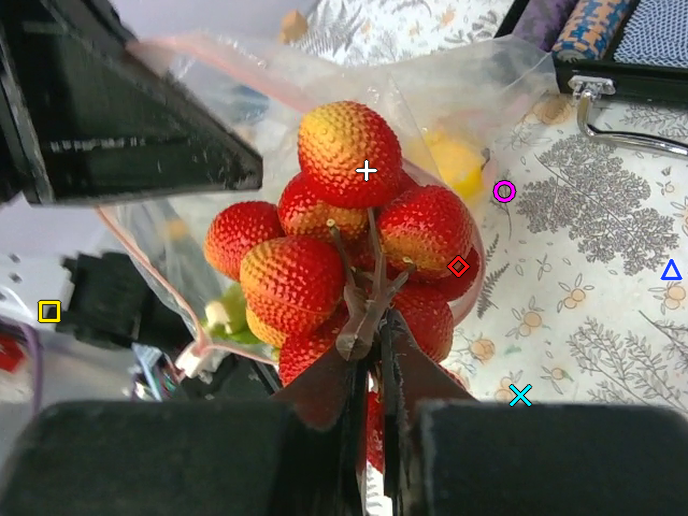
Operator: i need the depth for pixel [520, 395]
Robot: Maybe 0.322 meters.
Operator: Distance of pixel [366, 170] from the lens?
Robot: 0.149 meters.
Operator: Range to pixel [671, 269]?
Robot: Somewhere near 0.294 meters.
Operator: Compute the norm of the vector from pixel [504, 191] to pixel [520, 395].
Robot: About 0.167 meters.
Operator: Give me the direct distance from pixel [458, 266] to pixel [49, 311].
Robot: Roughly 0.397 meters in a straight line.
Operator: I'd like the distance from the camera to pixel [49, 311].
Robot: Looks like 0.423 meters.
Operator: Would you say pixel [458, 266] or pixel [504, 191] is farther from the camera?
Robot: Pixel [504, 191] sits farther back.
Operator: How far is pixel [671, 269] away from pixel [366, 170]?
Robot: Straight line: 0.259 meters.
